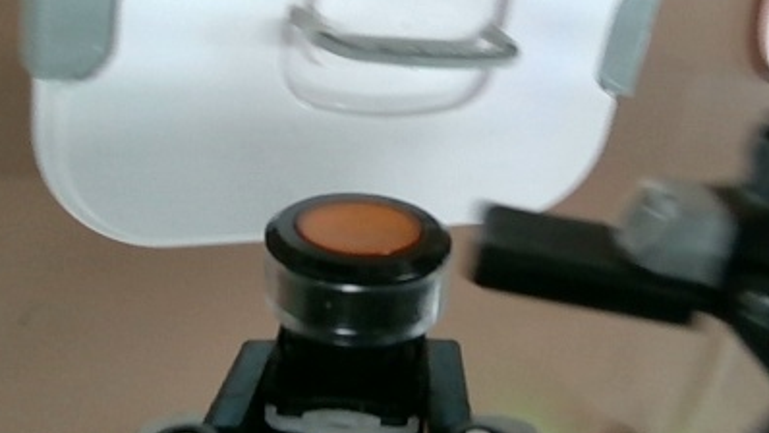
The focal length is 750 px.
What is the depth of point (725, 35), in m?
0.722
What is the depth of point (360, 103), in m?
0.373
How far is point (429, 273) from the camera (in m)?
0.133
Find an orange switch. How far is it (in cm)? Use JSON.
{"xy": [350, 234], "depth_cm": 14.1}
